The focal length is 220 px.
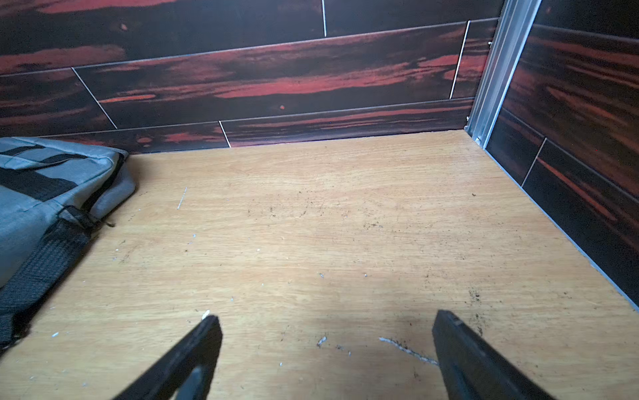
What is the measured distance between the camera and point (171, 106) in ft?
1.459

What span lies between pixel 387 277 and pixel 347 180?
0.530 ft

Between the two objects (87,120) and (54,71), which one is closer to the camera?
(54,71)

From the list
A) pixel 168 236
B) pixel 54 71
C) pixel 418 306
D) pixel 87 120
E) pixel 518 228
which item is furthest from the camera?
pixel 87 120

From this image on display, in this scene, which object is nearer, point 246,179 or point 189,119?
point 246,179

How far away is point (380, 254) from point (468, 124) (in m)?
0.371

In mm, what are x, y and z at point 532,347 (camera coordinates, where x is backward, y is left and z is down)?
(-171, -163, 106)

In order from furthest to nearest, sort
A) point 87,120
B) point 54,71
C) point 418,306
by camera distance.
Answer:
point 87,120, point 54,71, point 418,306

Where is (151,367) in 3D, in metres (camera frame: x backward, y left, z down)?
(-0.066, 0.049, 0.046)

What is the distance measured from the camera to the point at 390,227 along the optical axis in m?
0.271

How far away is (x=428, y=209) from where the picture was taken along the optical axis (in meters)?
0.289

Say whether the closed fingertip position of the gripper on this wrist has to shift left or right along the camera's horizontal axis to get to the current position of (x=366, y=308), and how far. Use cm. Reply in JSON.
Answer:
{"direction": "right", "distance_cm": 4.3}

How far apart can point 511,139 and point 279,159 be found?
41.1 cm

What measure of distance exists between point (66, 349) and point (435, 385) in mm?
309

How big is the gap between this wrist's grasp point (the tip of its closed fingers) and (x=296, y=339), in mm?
112

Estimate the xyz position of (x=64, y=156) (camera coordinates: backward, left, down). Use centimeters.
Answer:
(-36.4, 41.7, -6.4)

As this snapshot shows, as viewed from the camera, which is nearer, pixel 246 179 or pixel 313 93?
pixel 246 179

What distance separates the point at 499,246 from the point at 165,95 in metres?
0.577

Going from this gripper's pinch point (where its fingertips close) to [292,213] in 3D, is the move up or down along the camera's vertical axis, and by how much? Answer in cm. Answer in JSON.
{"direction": "up", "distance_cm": 3.2}

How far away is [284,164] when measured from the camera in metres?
0.399

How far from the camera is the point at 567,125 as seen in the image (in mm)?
292

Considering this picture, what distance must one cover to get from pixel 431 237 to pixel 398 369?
13.8 cm

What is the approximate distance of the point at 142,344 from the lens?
194mm

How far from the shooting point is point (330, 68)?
0.399 metres

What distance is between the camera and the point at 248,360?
0.180 meters

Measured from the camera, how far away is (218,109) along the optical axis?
1.465ft

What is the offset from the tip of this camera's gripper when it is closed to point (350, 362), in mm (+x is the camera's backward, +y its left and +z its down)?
(-78, -24, 67)
